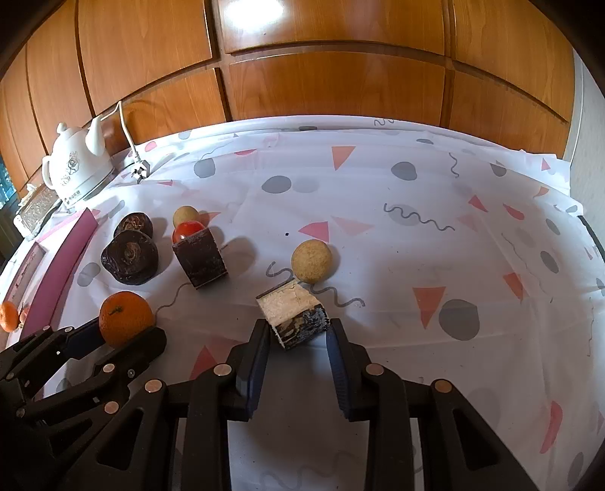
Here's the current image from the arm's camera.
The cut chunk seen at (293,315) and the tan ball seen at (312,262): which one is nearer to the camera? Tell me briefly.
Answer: The cut chunk, it seems.
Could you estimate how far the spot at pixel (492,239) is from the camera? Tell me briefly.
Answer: About 15.8cm from the camera.
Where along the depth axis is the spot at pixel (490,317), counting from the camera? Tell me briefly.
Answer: It's about 11.2cm away.
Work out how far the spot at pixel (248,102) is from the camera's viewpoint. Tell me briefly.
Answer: Somewhere near 32.9cm.
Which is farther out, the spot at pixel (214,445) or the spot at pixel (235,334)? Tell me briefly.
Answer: The farther one is the spot at pixel (235,334).
